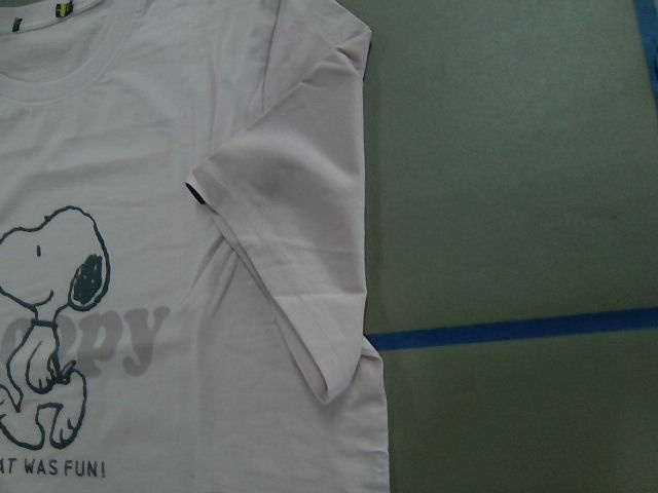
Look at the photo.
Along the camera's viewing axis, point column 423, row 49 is 0.284 m out.
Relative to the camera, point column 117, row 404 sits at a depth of 0.311 m.
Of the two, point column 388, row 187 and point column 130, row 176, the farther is point column 130, row 176.
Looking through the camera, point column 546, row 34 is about 0.264 m away.
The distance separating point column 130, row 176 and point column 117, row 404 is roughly 0.155 m.
